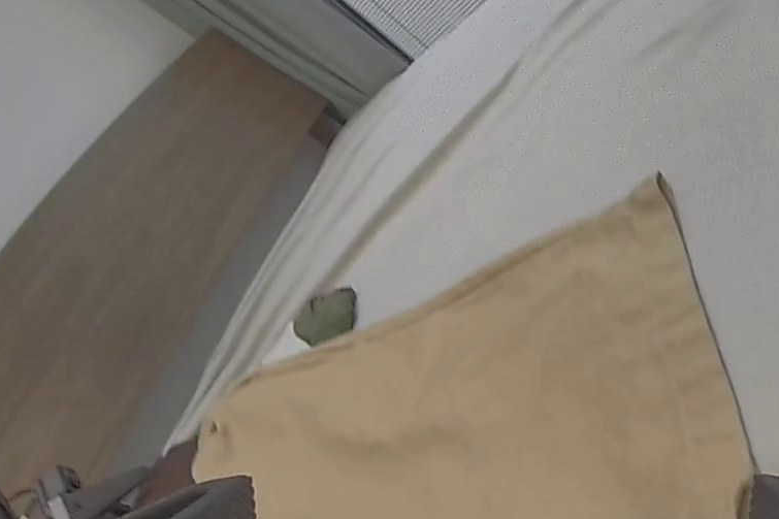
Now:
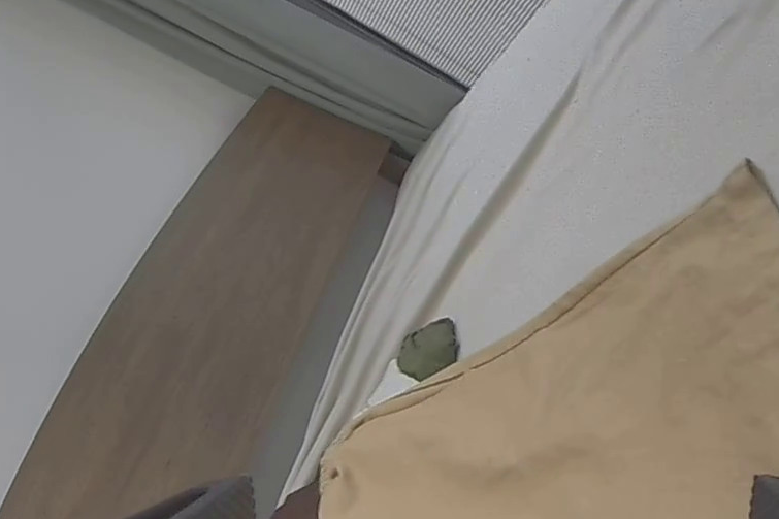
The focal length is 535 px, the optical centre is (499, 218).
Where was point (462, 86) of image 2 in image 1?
[407, 58]
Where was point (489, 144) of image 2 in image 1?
[422, 121]
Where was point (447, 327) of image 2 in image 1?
[348, 296]
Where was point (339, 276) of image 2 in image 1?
[255, 231]
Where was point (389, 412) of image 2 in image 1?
[276, 373]
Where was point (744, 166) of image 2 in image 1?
[654, 179]
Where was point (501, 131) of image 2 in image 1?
[436, 109]
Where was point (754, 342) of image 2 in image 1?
[630, 351]
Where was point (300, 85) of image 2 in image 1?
[246, 31]
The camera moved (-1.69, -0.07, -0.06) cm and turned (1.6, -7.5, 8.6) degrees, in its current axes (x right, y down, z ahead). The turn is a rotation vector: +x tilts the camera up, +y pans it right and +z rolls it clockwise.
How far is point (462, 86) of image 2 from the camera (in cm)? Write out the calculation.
Match in image 1: (407, 58)
Lens distortion: small
Without the rotation = (407, 58) rotated by (-1.6, 7.5, -8.6) degrees = (457, 87)
Parallax in x = 457 - 462 = -5 px, too small to triangulate
Estimated depth ≈ 141.6 cm
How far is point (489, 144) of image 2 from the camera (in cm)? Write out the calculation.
Match in image 1: (422, 121)
Lens distortion: small
Without the rotation = (422, 121) rotated by (-1.6, 7.5, -8.6) degrees = (480, 145)
Parallax in x = 480 - 489 = -9 px, too small to triangulate
Estimated depth ≈ 85.0 cm
